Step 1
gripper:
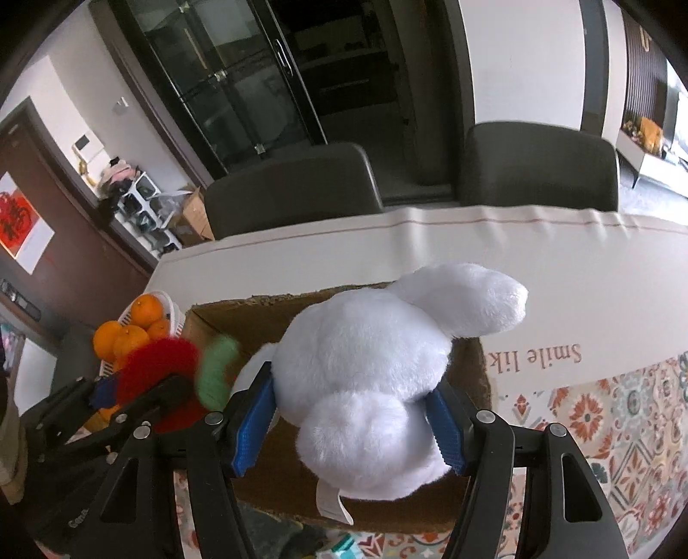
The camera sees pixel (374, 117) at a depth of 91.7 in.
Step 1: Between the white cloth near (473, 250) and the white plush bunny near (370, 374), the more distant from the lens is the white cloth.
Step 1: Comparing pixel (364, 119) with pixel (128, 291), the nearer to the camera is pixel (128, 291).
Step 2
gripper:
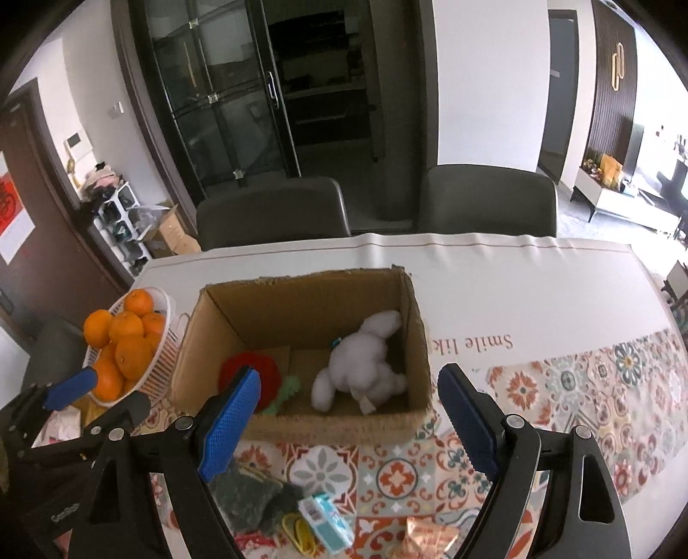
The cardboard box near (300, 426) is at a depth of 7.4 in.
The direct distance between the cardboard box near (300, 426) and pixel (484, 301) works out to 13.9 in.
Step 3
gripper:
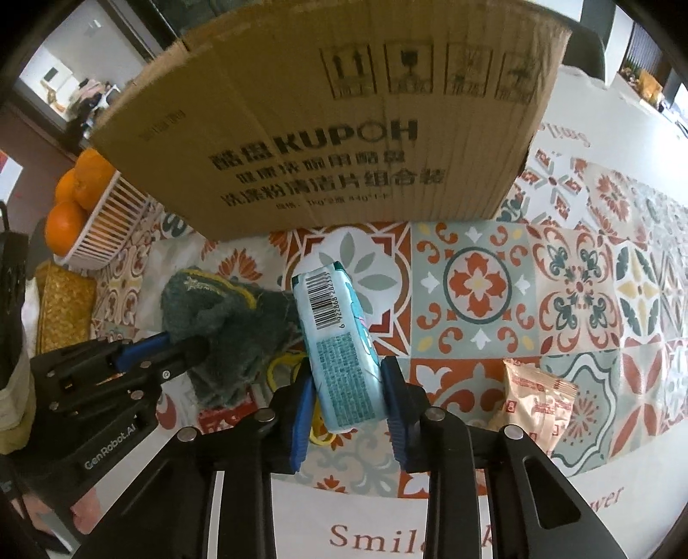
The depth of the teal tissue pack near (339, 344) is 4.2 in.
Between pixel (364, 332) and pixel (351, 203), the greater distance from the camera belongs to pixel (351, 203).
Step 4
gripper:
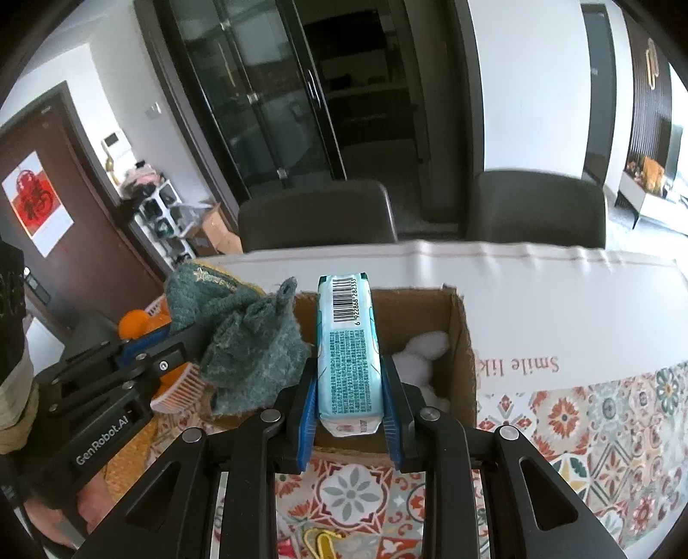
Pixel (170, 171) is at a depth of 52.7 in.
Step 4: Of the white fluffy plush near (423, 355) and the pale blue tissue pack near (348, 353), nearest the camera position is the pale blue tissue pack.
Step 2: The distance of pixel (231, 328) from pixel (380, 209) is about 60.3 in.
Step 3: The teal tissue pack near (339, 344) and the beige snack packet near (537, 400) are 4.8 in apart.
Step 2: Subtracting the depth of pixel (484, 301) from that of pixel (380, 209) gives 50.7 in.
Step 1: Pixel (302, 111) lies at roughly 41.1 in from the camera.
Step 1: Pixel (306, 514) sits 4.3 in from the camera.
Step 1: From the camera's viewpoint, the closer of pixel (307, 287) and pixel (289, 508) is pixel (289, 508).
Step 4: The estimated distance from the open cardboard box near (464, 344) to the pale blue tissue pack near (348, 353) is 5.4 in.
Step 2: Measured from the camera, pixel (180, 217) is 57.1 in away.
